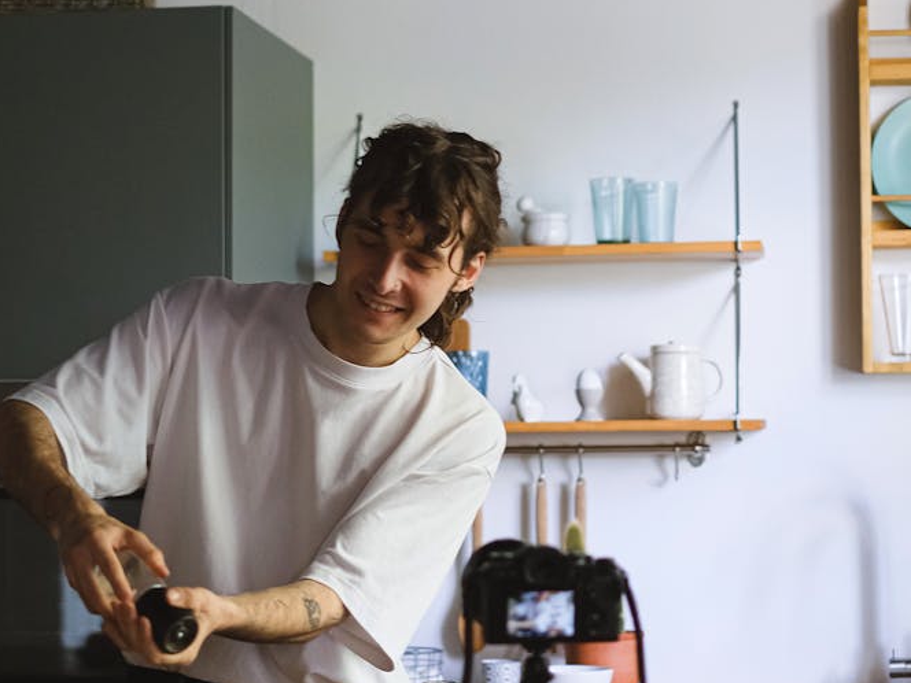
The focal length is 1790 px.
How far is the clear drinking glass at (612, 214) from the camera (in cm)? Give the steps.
Edge pixels: (608, 176), (614, 244)
True span ~ 13.9 cm
Apparent span = sqrt((614 - 608)**2 + (244 - 176)**2) = 68 px
Distance = focal length * true span / apparent span = 1790 * 13.9 / 68 = 365.9 cm
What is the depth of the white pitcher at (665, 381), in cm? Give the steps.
Edge pixels: (619, 362), (716, 363)
True span ~ 19.4 cm
Apparent span = sqrt((716 - 619)**2 + (363 - 362)**2) = 97 px
Distance = focal length * true span / apparent span = 1790 * 19.4 / 97 = 358.0 cm
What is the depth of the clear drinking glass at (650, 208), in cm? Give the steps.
Edge pixels: (653, 180), (653, 243)
True span ~ 12.8 cm
Apparent span = 243 - 180 = 63 px
Distance = focal length * true span / apparent span = 1790 * 12.8 / 63 = 363.7 cm
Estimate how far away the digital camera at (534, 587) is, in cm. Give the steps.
Edge pixels: (461, 590), (623, 598)
True span ~ 13.5 cm
Apparent span = sqrt((623 - 461)**2 + (598 - 590)**2) = 162 px
Distance = focal length * true span / apparent span = 1790 * 13.5 / 162 = 149.2 cm
